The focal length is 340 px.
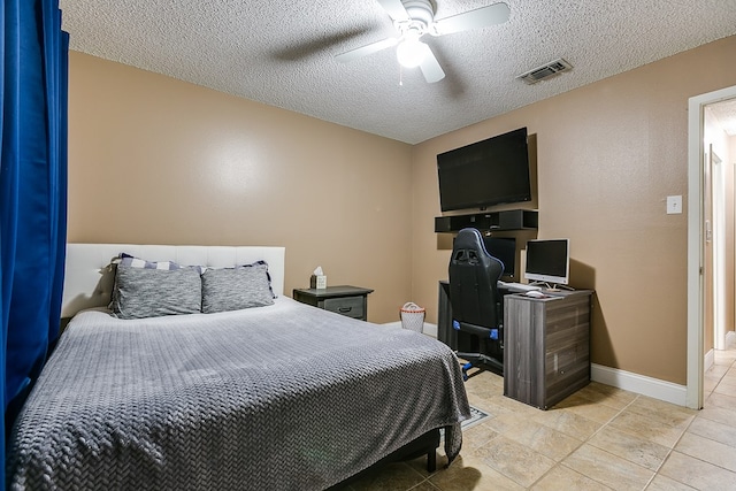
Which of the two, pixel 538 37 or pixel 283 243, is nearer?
pixel 538 37

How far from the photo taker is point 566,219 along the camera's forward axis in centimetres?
307

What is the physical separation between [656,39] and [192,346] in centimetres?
337

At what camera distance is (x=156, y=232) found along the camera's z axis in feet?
9.29

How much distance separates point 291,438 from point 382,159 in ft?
11.9

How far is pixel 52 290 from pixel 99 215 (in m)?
0.93

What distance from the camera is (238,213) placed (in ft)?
10.6

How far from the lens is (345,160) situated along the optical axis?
3977 mm

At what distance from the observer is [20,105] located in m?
1.07

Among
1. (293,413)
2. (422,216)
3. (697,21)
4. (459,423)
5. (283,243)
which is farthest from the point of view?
(422,216)

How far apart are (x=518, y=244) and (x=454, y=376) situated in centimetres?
219

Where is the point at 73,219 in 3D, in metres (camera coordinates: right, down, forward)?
(-2.16, -0.19, 2.52)

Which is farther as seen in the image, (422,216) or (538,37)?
(422,216)

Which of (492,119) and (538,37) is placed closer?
(538,37)

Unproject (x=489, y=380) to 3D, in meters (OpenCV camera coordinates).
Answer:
(1.02, 1.13, 2.89)

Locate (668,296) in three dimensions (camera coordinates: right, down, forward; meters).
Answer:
(2.18, 0.37, 2.49)

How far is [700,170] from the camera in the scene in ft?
7.73

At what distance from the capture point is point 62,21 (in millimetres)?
2186

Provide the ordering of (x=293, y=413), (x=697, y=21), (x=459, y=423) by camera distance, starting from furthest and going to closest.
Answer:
(x=697, y=21), (x=459, y=423), (x=293, y=413)

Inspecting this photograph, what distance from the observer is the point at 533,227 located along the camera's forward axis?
3.21 meters

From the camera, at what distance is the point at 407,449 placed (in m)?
1.55

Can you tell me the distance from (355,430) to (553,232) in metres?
2.68

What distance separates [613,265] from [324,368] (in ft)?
8.57
